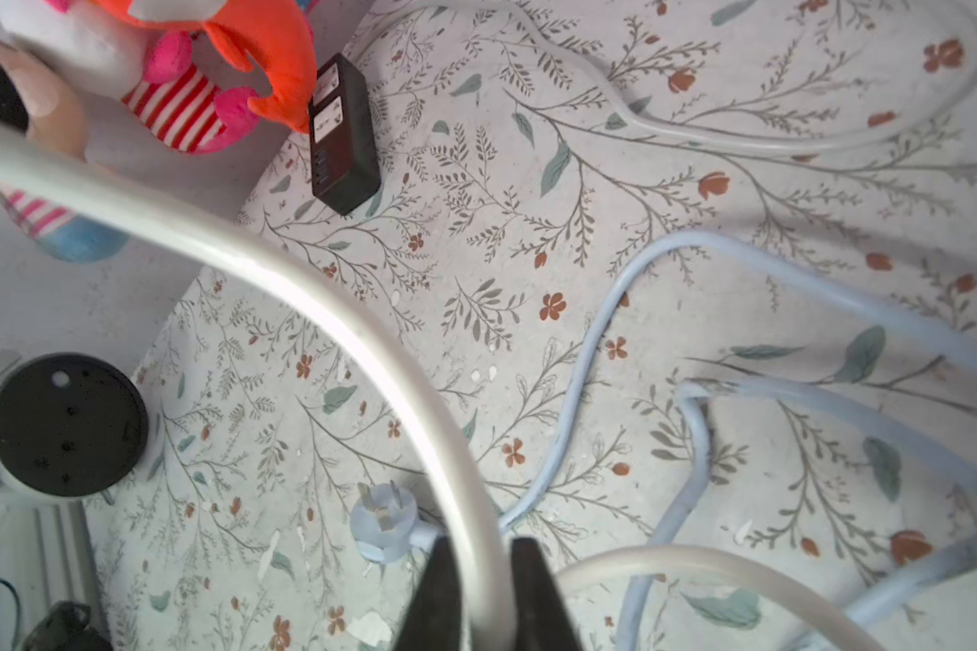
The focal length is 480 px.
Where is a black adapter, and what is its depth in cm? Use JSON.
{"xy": [343, 137], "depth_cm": 40.6}
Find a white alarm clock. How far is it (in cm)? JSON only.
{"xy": [32, 428], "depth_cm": 37.2}
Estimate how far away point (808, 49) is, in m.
0.256
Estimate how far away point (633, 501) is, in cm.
22.0
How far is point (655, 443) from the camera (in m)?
0.224
